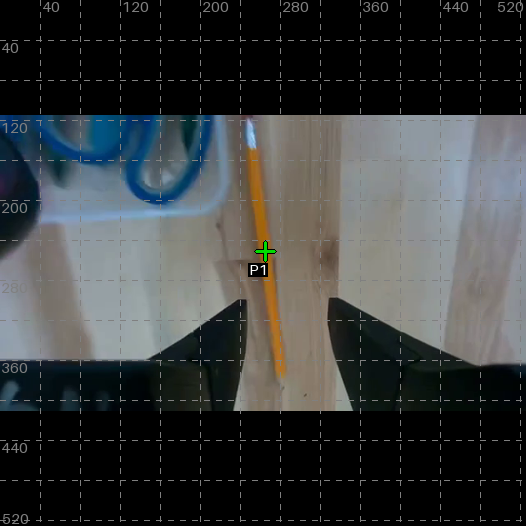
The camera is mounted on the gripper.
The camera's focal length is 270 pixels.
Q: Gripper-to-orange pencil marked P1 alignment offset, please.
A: left: 0.4 in, up: 0.2 in
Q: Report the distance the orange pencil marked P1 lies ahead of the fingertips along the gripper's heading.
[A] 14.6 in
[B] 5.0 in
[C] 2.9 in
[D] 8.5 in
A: C
